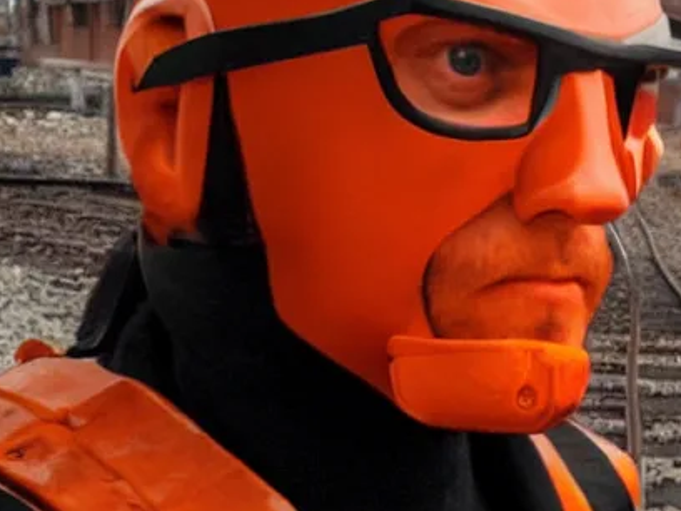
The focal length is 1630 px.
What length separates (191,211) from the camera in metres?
1.49

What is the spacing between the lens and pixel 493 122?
1388 millimetres

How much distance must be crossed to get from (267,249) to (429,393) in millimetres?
205

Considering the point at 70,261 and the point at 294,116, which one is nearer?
the point at 294,116

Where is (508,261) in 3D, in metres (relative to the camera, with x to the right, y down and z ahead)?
(0.14, 0.00, 1.40)

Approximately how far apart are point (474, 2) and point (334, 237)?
0.77 ft

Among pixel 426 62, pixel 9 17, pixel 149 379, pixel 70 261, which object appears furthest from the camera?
pixel 9 17

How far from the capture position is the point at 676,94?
195 cm

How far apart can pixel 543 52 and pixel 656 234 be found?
11.6 metres

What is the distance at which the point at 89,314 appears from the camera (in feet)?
5.91

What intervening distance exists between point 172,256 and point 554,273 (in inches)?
14.8

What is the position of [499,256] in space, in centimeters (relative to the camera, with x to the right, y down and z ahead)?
(13, 0, 139)

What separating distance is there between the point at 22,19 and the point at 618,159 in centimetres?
3124

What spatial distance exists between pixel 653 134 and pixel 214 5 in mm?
448

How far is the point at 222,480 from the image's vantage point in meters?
1.50

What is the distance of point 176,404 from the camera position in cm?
163

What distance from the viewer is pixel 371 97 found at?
139 cm

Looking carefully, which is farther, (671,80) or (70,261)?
(70,261)

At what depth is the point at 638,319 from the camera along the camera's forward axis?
29.3 ft

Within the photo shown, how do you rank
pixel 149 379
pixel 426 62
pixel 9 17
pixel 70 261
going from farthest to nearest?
pixel 9 17 → pixel 70 261 → pixel 149 379 → pixel 426 62

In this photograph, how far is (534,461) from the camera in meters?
1.84

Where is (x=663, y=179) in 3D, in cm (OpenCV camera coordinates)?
(315, -74, 1613)

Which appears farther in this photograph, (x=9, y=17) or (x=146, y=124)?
(x=9, y=17)
